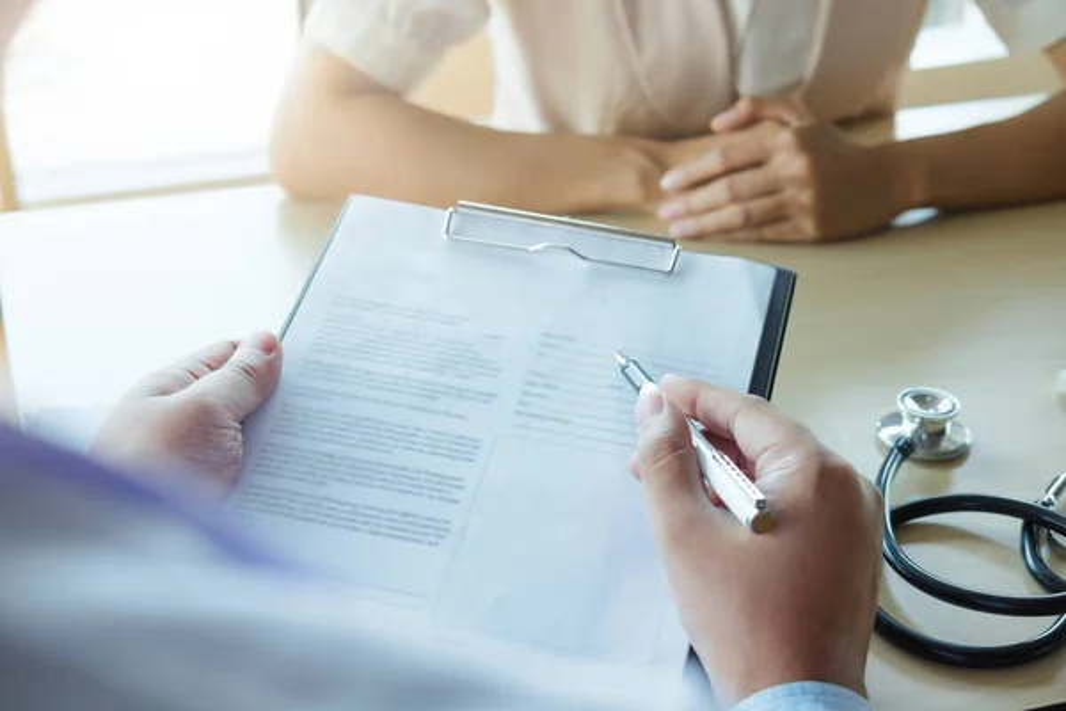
[request] What's the depth of the white paper document in this frame?
[reply] About 85.1 cm
[request] what is distance of the clipboard to the camera
[reply] About 94.3 cm
[request] is the white paper document over 13 cm wide
(Y/N)
[reply] Y
[request] Distance of the stethoscope chest piece from the lens?
[reply] About 90.4 cm
[request] Tell me how wide the pen at <713, 464> is.
[reply] About 1.2 cm
